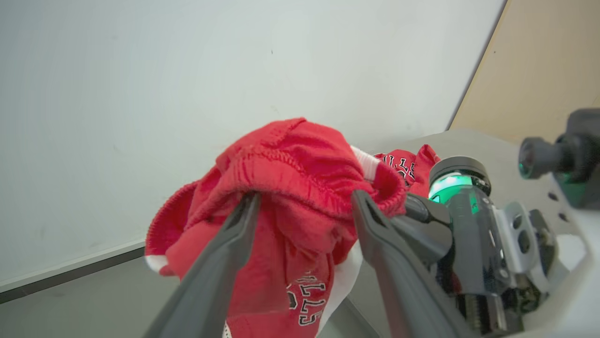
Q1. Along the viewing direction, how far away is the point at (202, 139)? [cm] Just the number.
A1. 64.4

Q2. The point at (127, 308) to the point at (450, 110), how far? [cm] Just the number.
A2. 189.8

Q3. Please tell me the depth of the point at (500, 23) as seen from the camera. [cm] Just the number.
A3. 111.7

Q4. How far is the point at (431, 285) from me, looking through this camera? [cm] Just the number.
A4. 6.1

